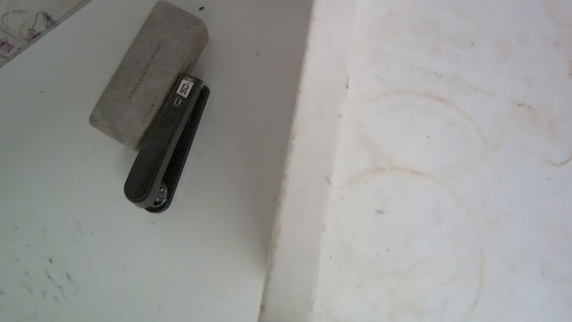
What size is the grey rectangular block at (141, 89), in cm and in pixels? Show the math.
Physical size ≈ 16.0 cm
Endpoints: (113, 138), (187, 12)
Size in pixels = √((187 - 113)² + (138 - 12)²) = 146 px
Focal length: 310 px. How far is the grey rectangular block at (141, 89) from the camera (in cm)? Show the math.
Distance from the camera = focal length × physical size / size in pixels = 310 × 16.0 / 146 = 34.0 cm
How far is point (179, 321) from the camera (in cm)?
35.0
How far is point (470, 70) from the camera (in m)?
0.129
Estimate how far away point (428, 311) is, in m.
0.120
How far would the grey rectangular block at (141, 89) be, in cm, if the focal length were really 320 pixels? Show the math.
Distance from the camera = focal length × physical size / size in pixels = 320 × 16.0 / 146 = 35.1 cm
